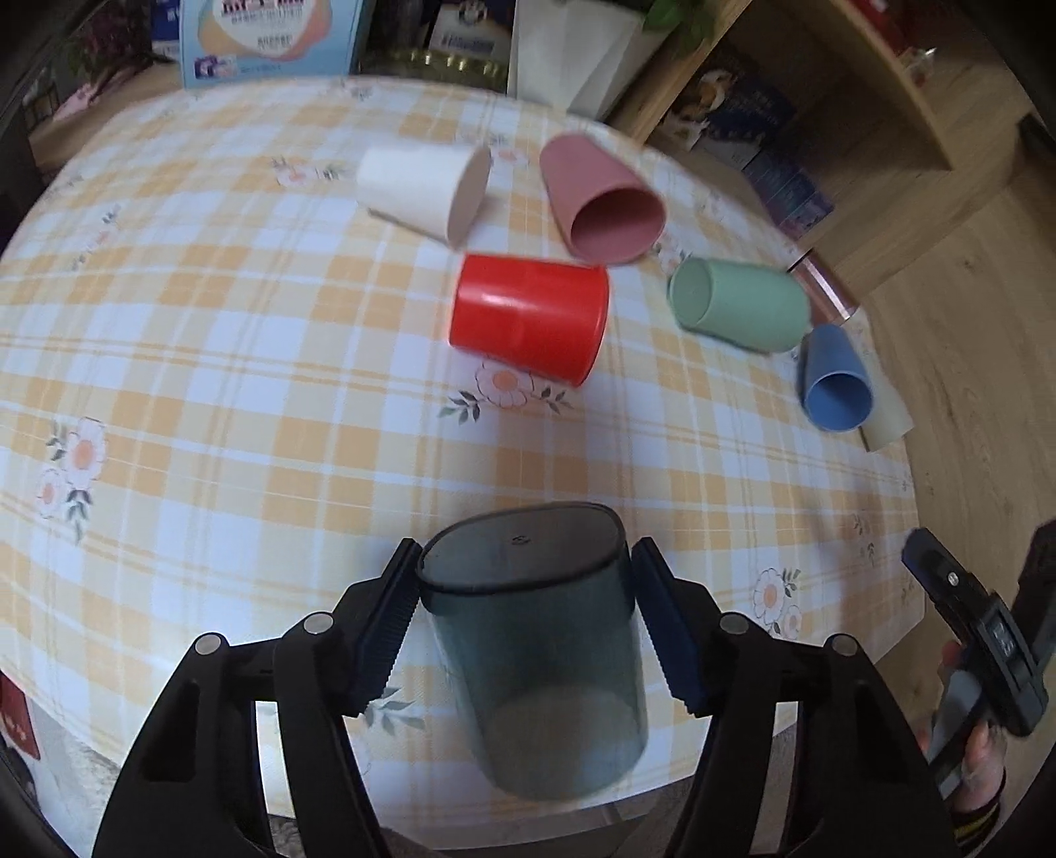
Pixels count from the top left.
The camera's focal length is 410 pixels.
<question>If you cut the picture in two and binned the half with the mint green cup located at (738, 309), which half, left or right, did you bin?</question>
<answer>right</answer>
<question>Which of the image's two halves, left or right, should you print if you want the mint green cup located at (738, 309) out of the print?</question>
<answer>left</answer>
